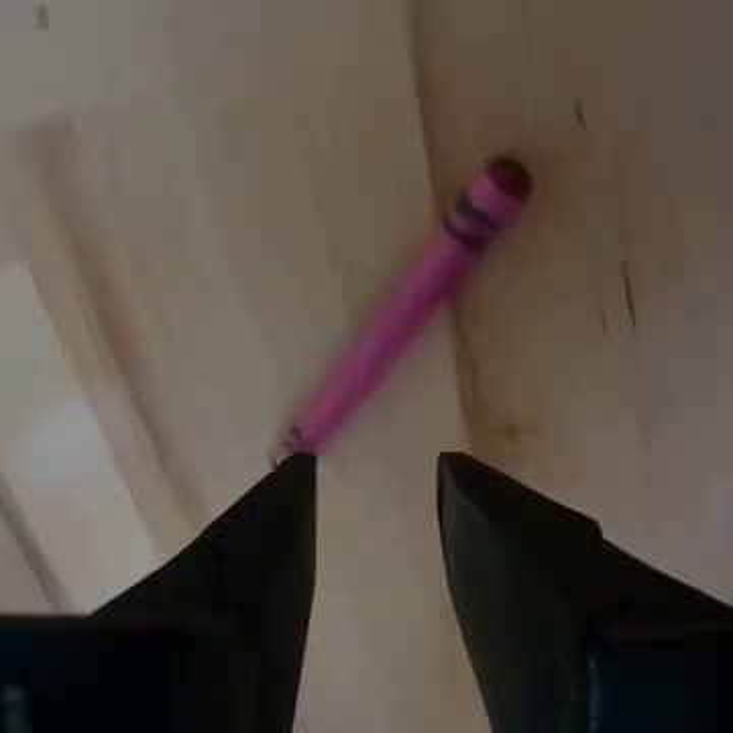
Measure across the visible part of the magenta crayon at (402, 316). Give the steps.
Real size ≈ 1.0 cm
Edges: (379, 299), (421, 331)
Apparent size = √((421 − 379)² + (331 − 299)²) = 53 px
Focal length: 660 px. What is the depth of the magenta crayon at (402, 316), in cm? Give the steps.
Distance = focal length × real size ÷ apparent size = 660 × 1.0 ÷ 53 = 12.5 cm
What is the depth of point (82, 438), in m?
0.172
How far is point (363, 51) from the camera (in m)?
0.106
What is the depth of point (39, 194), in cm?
13.7
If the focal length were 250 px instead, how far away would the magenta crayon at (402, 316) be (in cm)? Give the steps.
Distance = focal length × real size ÷ apparent size = 250 × 1.0 ÷ 53 = 4.7 cm
